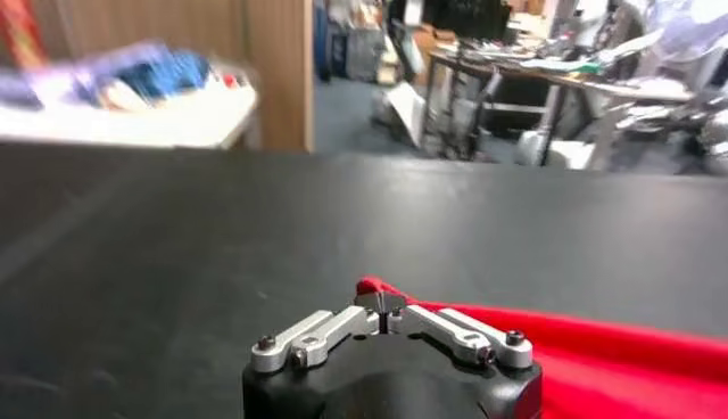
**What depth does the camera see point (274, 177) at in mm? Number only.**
431

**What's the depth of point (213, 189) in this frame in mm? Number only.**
392

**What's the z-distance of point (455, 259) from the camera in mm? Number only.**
316

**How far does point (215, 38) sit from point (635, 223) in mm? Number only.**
1205

